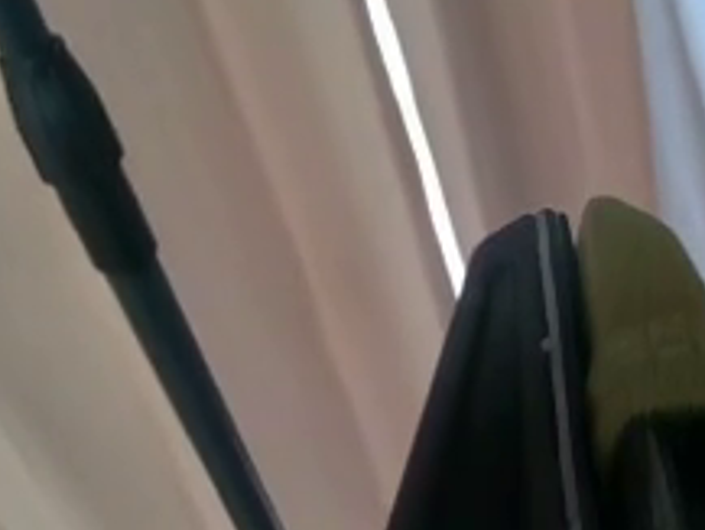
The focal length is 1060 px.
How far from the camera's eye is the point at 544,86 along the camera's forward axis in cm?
75.8

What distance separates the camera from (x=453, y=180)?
2.685ft

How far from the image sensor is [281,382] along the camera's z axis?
96.4cm

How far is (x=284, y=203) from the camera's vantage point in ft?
2.81

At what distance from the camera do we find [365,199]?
0.85 metres

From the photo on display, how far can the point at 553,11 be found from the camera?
2.372ft

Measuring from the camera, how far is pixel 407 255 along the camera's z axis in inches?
34.57
